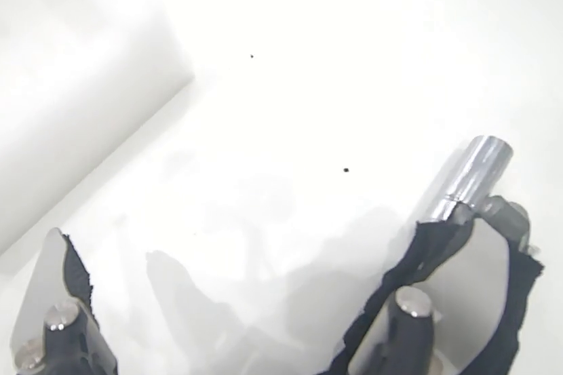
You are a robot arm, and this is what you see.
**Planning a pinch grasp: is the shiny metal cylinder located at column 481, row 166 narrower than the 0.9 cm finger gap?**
no

